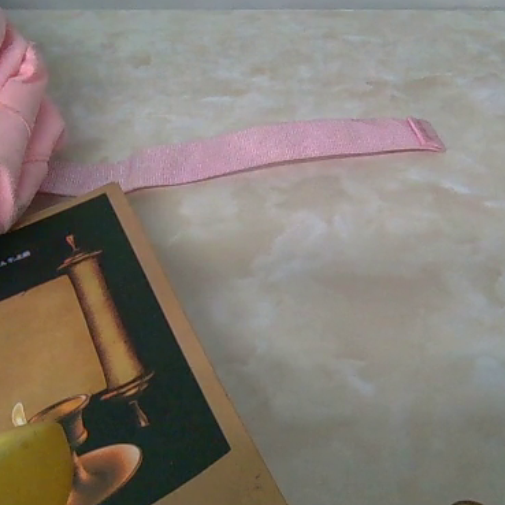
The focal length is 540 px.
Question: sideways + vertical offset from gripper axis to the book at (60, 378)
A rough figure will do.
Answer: 9 cm left; 4 cm down

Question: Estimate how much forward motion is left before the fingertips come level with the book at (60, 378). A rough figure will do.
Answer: 7 cm

